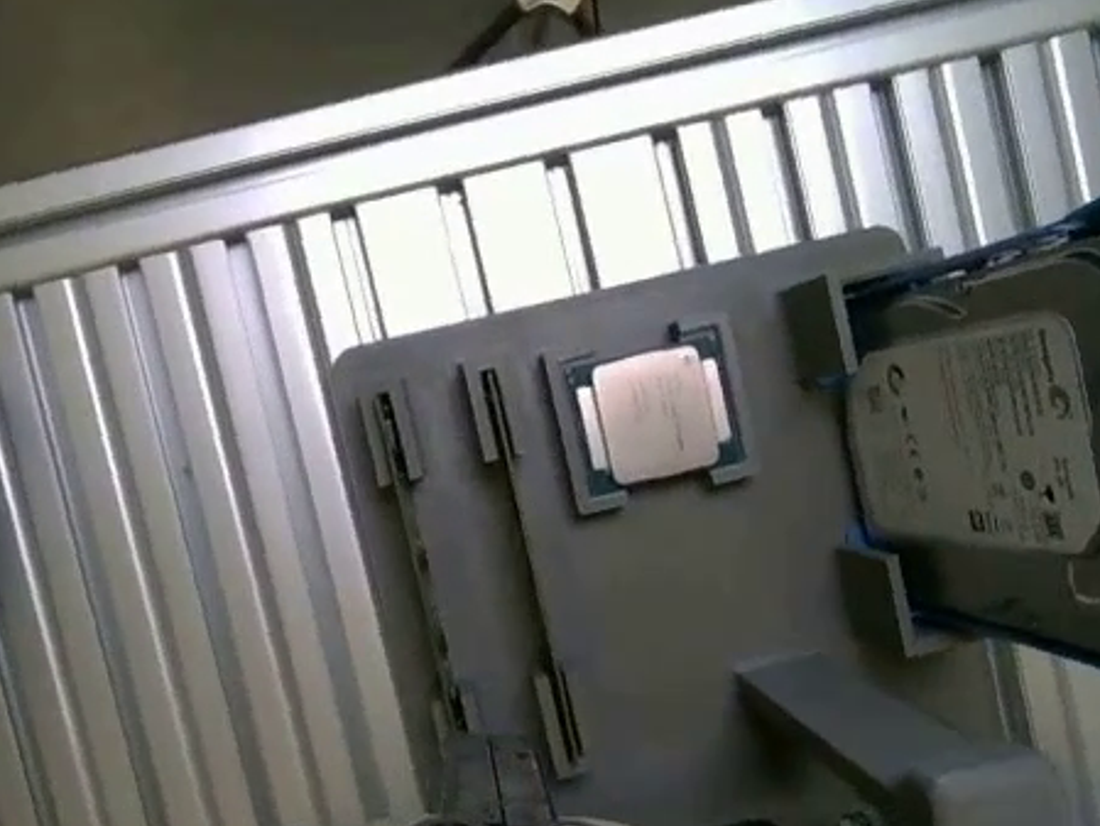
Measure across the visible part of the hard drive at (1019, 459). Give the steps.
Real size ≈ 10.3 cm
Opposite edges: (1012, 257), (1027, 639)
Size in pixels = √((1027 - 1012)² + (639 - 257)²) = 382 px
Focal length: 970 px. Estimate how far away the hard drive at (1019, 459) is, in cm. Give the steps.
Distance = focal length × real size / size in pixels = 970 × 10.3 / 382 = 26.2 cm
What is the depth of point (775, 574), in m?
0.343
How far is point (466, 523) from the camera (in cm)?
34.4
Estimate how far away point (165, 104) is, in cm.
118.0
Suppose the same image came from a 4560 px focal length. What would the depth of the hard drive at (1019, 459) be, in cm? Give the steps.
Distance = focal length × real size / size in pixels = 4560 × 10.3 / 382 = 123.0 cm
